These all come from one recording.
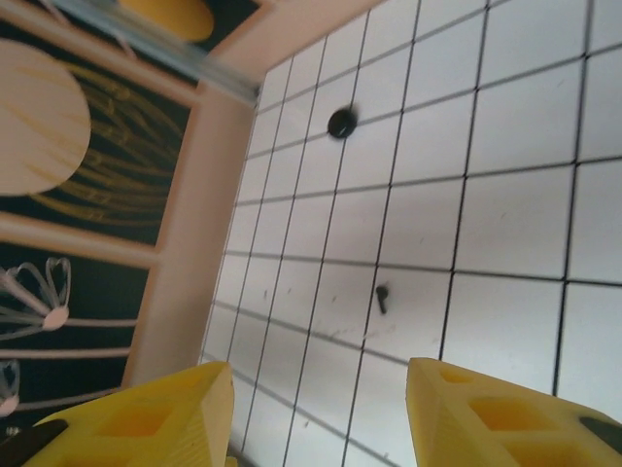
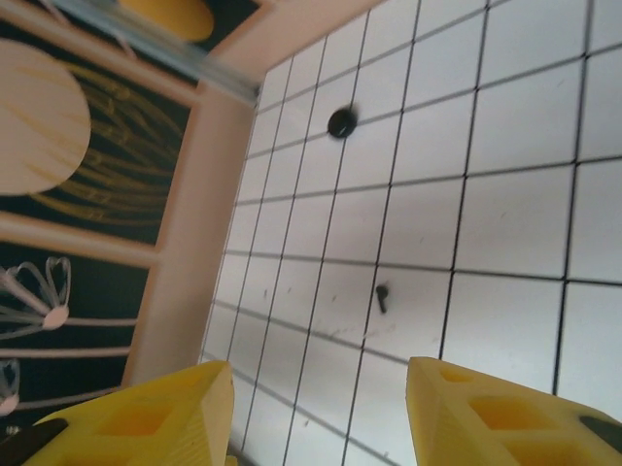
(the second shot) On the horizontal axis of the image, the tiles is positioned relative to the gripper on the right.
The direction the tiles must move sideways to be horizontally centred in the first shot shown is left.
